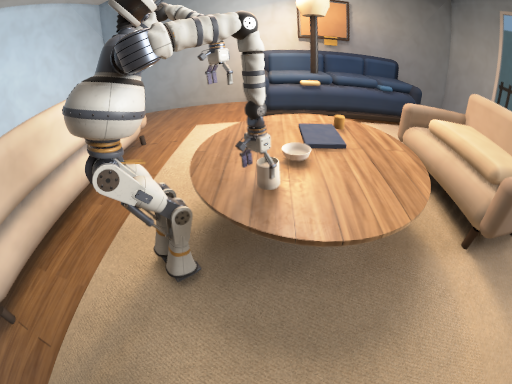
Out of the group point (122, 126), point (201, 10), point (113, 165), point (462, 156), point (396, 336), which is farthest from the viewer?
point (201, 10)

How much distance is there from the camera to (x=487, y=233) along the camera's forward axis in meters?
0.71

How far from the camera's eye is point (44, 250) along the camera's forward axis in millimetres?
1149

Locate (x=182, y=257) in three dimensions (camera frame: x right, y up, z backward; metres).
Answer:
(-0.325, -0.289, -0.918)

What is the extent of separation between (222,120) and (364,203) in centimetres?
268.0

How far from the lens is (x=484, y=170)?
0.83m

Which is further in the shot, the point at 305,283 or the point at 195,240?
the point at 195,240

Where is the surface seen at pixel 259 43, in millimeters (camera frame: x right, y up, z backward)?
(10, 415, -527)

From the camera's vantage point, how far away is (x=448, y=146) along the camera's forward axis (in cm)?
121.0

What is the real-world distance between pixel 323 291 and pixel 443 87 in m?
5.14

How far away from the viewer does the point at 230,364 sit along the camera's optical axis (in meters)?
0.68

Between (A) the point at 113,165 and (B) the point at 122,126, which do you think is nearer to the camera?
(B) the point at 122,126

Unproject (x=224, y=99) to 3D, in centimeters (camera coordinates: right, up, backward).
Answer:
(-59.2, 173.8, -391.0)

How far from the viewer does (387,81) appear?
8.164ft

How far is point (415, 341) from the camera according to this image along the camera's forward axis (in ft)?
2.05

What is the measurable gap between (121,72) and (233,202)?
557 millimetres

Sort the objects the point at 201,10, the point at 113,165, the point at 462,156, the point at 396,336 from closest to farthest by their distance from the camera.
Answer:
the point at 113,165
the point at 396,336
the point at 462,156
the point at 201,10

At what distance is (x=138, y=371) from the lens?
0.61m

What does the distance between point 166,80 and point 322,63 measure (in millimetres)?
2856

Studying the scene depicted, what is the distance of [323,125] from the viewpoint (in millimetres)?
1297

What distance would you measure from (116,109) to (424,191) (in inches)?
44.87

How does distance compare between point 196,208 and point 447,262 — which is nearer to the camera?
point 447,262

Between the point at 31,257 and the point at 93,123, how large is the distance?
5.461 feet
